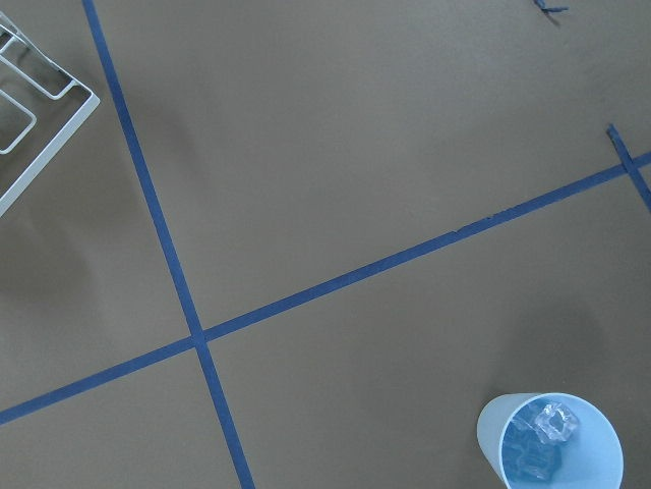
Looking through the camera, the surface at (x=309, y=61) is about 44 cm away.
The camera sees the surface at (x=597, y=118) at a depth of 42 cm.
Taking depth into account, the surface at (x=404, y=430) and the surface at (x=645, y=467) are 19 cm apart.
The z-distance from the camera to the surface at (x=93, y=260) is 41 cm.
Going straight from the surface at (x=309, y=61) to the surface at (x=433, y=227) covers 19 cm.
